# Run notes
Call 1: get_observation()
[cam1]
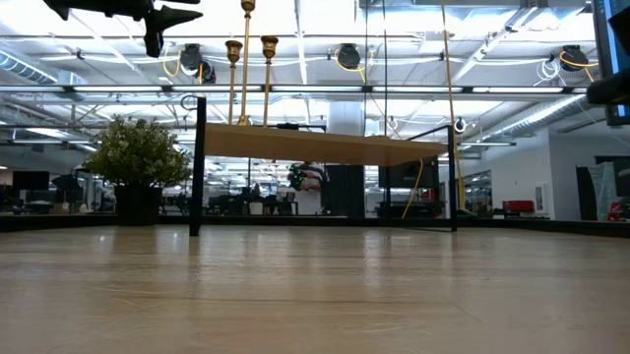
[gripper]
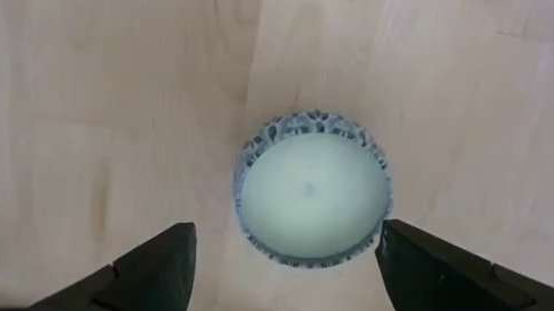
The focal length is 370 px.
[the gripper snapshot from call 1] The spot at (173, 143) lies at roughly 162 mm from the camera.
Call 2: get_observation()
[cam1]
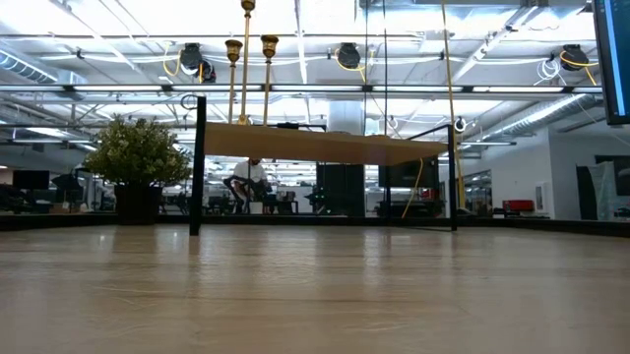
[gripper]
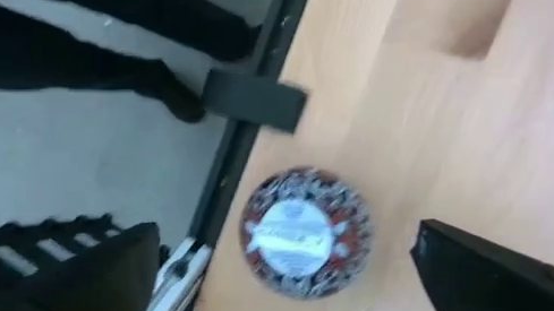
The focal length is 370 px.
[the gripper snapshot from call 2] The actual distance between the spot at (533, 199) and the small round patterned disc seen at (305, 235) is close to 98 mm.
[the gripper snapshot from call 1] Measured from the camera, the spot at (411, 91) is 159 mm away.
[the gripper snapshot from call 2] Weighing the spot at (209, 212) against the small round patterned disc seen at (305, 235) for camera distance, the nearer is the small round patterned disc seen at (305, 235).
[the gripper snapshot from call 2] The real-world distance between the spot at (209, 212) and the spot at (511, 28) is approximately 171 mm.
